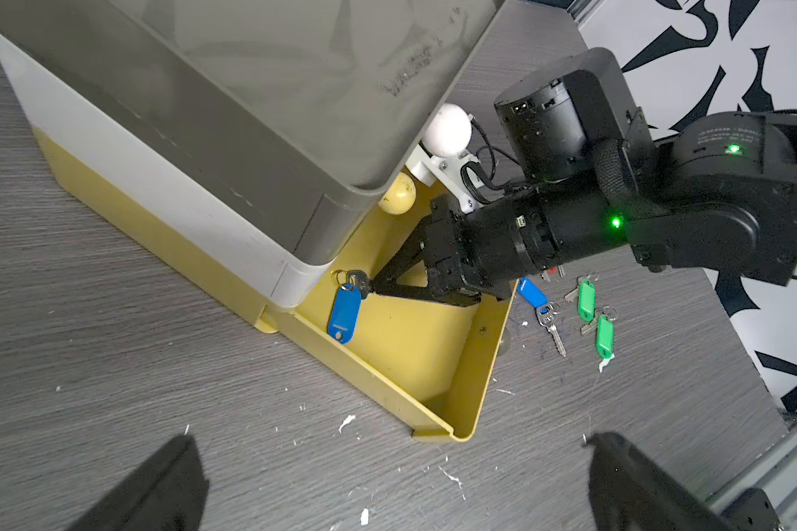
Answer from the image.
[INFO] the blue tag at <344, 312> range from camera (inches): 14
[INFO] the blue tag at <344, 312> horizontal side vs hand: left
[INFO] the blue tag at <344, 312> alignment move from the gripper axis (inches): left by 1, down by 5
